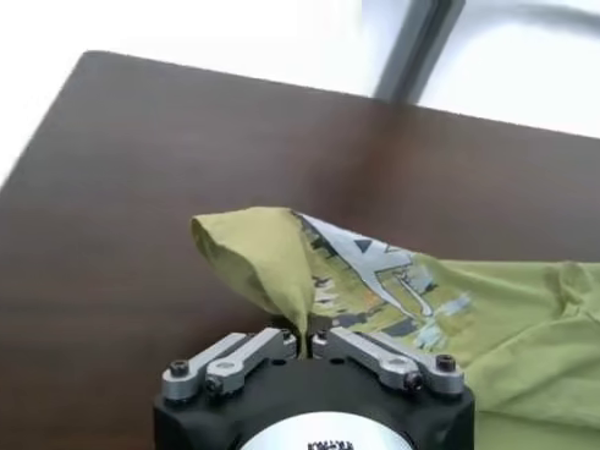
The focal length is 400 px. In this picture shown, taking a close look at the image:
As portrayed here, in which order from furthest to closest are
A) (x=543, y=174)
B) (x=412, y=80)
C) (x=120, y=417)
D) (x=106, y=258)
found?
(x=412, y=80), (x=543, y=174), (x=106, y=258), (x=120, y=417)

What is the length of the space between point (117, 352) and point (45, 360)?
1.66 inches

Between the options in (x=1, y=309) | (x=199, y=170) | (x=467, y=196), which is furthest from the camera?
(x=467, y=196)

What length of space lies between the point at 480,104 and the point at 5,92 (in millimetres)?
941

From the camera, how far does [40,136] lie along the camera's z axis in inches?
15.25

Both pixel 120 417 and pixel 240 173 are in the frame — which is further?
pixel 240 173

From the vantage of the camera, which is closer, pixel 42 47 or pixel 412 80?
pixel 42 47

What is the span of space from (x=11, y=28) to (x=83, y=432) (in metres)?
0.693

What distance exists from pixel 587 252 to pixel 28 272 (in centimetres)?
56.9

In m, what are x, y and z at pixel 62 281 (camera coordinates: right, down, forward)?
(-0.173, 0.041, 0.284)

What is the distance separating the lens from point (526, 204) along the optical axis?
51.9cm

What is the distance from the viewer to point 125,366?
25.5 centimetres

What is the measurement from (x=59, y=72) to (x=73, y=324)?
0.602 metres

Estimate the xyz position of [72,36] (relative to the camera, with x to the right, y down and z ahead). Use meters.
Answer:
(-0.382, -0.316, 0.656)

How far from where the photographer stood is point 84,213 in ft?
1.097

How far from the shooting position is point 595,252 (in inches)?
19.06

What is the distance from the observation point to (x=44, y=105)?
2.351 feet

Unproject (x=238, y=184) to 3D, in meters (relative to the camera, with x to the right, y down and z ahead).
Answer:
(-0.063, -0.042, 0.412)

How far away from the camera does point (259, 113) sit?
20.26 inches

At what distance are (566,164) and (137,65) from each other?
2.099 ft

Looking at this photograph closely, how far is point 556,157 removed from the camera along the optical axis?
630 millimetres

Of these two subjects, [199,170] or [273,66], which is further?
[273,66]

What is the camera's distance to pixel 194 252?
336mm
